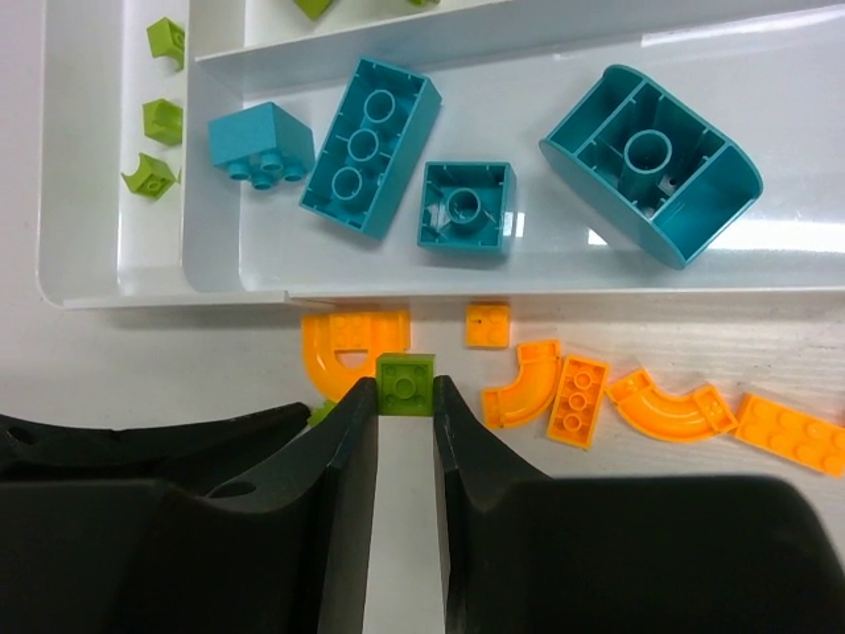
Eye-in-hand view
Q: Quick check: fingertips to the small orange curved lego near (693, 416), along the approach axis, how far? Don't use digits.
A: nine millimetres
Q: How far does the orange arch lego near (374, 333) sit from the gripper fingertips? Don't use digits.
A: seventy-five millimetres
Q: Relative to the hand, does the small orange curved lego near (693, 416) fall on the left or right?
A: right
